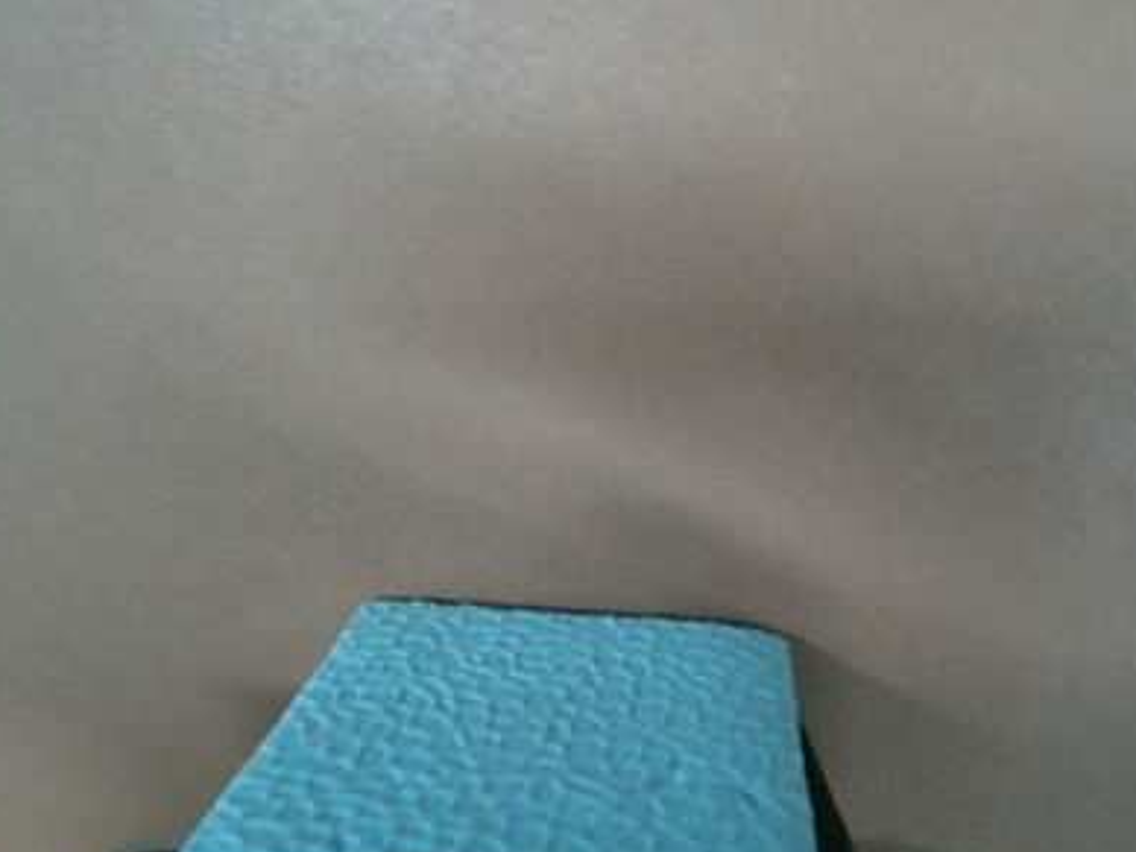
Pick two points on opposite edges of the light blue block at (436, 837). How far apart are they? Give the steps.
Physical size ~ 5.8 cm
Edge pixels: (194, 837), (812, 837)
Size in the image = 812 - 194 = 618 px
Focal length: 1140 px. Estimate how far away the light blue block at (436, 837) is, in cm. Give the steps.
Depth = focal length * physical size / size in the image = 1140 * 5.8 / 618 = 10.7 cm
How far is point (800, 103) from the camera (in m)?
0.142
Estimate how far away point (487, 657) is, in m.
0.137
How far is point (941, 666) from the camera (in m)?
0.157
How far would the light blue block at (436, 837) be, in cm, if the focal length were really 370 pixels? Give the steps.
Depth = focal length * physical size / size in the image = 370 * 5.8 / 618 = 3.5 cm
